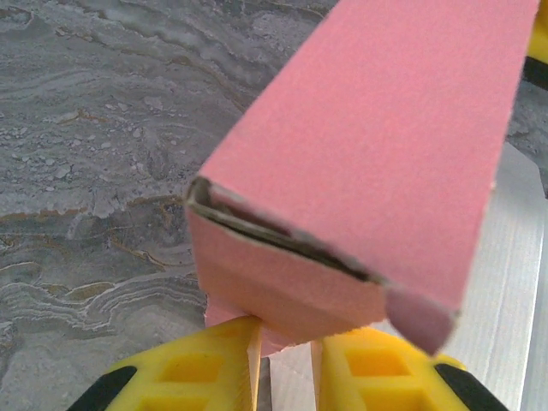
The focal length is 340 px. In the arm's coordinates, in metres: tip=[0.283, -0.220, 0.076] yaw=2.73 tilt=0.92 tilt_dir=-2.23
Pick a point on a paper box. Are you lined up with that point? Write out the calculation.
Paper box: at (336, 209)
Spot straight below the gripper: (282, 332)
Error right in the picture: about -0.014 m, after correcting for the viewing angle (in raw pixels, the point is right of the landing spot)
Error up in the picture: about 0.008 m
Picture right, in the arm's axes = (cos(yaw), sin(yaw)) = (cos(2.73), sin(2.73)) = (-0.916, 0.400)
Picture up, in the arm's axes = (-sin(yaw), cos(yaw)) = (-0.400, -0.916)
Move = error right * picture right + error up * picture up = -0.014 * (-0.916, 0.400) + 0.008 * (-0.400, -0.916) = (0.010, -0.013) m
New position = tip + move = (0.283, -0.220) + (0.010, -0.013) = (0.293, -0.233) m
Length of the move = sqrt(0.010^2 + (-0.013)^2) = 0.016 m
Lined up (within 0.02 m)? 0.016 < 0.02, so yes
